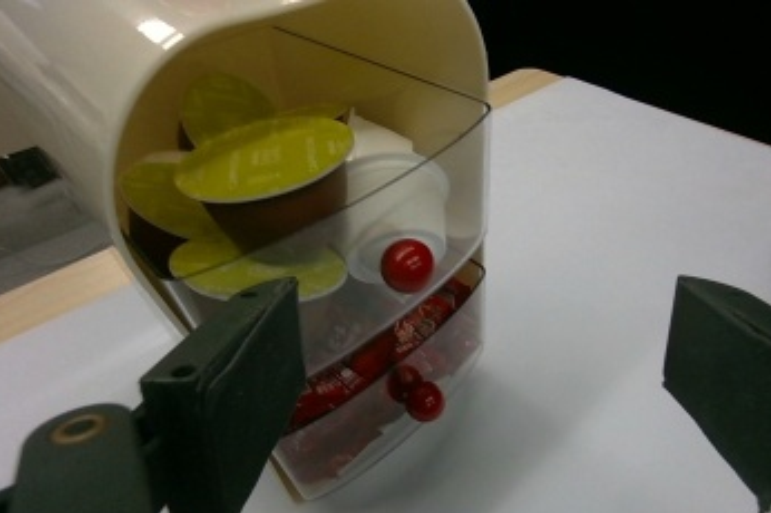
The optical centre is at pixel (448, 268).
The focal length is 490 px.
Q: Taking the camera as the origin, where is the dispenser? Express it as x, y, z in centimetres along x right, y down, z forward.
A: (-4.5, -4.0, 15.8)
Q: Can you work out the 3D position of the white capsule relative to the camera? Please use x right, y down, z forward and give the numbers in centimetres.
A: (-1.7, -1.7, 14.7)
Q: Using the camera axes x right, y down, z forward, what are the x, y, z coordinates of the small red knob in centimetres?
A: (-1.3, -0.1, 14.7)
